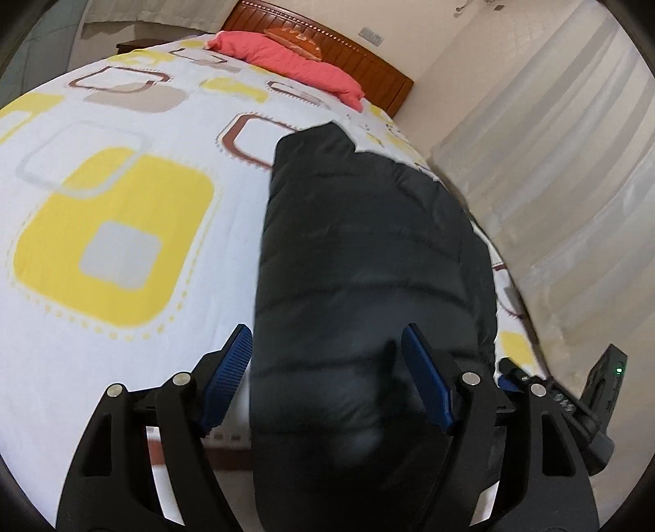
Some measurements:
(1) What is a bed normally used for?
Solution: Sleeping
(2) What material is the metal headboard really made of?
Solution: Wood
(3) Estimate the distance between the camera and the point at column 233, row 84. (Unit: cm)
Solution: ~52.7 centimeters
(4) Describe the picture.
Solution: A black quilted garment lies on a bed with a patterned sheet, with dark gripper fingers in the foreground and a wooden headboard behind.
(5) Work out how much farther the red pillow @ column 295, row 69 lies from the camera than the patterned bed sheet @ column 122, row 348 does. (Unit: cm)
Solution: ~81.5 centimeters
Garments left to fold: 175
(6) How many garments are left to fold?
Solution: 175 garments
